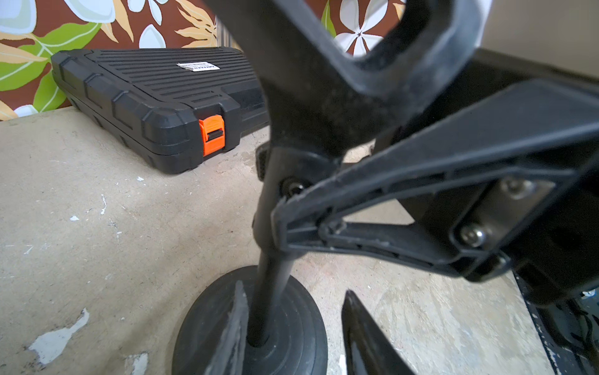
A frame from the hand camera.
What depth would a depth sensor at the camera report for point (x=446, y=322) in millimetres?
210 millimeters
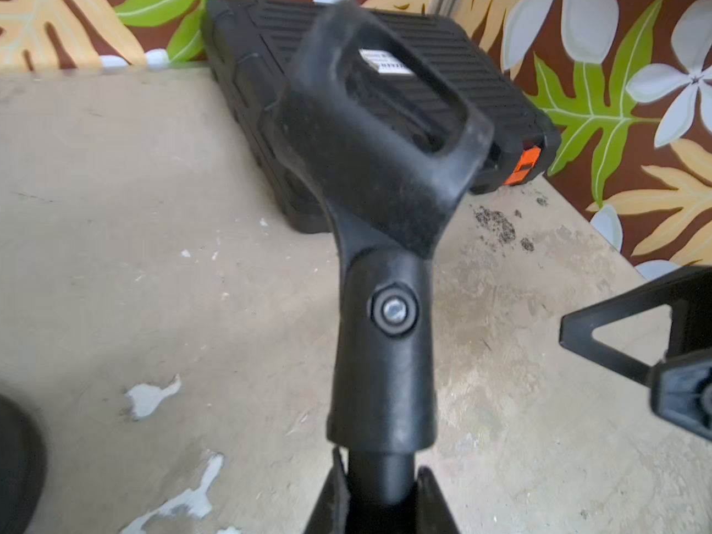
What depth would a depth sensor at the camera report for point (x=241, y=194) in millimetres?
368 millimeters
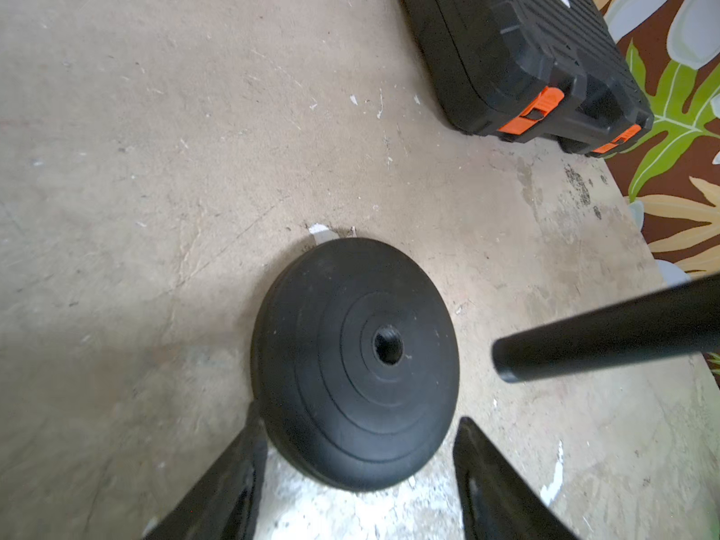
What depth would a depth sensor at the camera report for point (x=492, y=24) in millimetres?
217 millimeters
